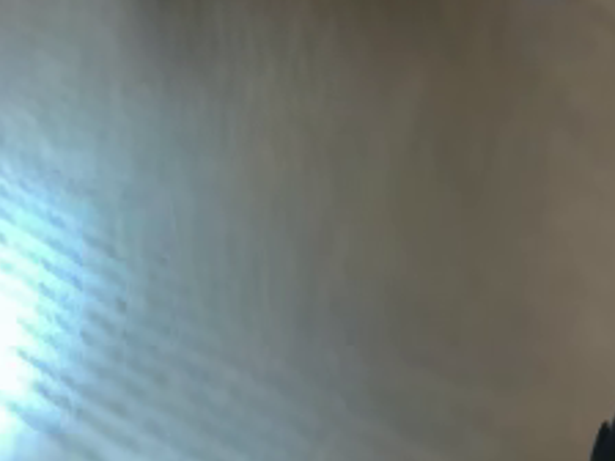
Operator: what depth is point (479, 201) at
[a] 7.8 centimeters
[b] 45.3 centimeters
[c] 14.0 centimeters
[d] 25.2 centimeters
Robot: [d]
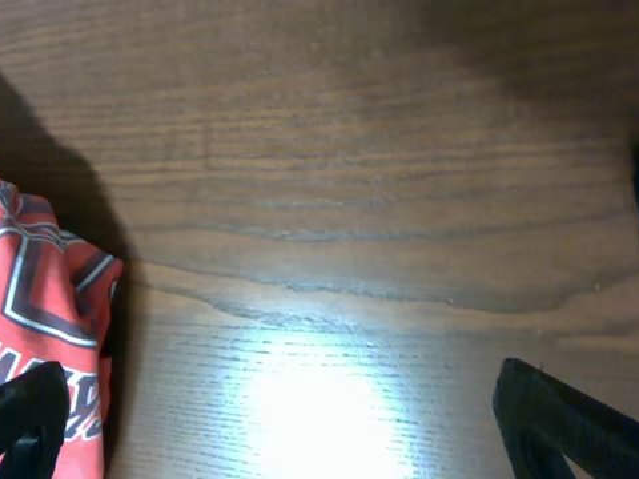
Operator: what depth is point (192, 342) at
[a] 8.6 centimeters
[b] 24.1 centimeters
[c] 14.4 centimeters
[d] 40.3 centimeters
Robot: [b]
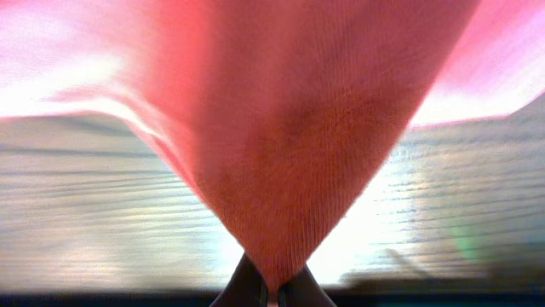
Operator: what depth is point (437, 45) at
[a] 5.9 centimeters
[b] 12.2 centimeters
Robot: [b]
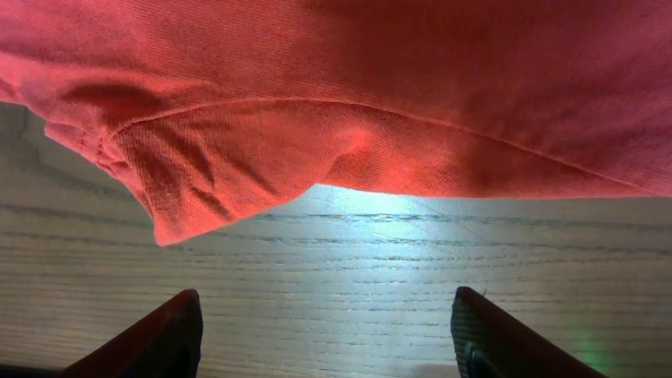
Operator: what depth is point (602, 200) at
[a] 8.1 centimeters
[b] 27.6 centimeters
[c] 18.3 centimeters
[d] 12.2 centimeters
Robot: [d]
